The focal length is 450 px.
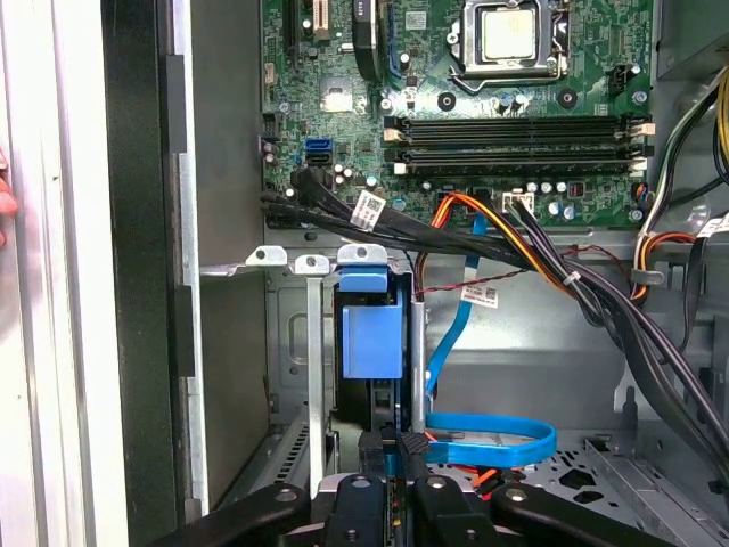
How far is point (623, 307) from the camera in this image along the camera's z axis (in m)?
0.22

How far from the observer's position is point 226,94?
0.762 feet

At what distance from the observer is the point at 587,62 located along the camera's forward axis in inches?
10.99

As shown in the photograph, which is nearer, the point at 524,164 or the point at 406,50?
the point at 524,164

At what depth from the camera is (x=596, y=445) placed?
1.006 feet

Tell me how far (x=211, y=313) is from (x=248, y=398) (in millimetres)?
76

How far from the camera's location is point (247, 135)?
0.27 m

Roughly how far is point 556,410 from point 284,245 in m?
0.22

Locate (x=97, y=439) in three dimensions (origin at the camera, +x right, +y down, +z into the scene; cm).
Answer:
(-20.5, 12.3, 34.6)

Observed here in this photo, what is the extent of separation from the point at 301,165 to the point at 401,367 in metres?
0.18

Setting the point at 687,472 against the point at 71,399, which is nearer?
the point at 687,472

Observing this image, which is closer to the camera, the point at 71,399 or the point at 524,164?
the point at 524,164

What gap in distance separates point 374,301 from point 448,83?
0.621 feet

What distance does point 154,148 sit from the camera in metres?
0.14

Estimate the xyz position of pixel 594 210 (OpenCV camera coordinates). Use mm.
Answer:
(147, -44, 285)

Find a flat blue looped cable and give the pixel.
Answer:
[492,455]

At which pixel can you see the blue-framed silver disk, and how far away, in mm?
[374, 342], 161 mm

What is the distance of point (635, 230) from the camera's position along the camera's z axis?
11.50 inches

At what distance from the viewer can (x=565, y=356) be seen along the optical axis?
312 mm
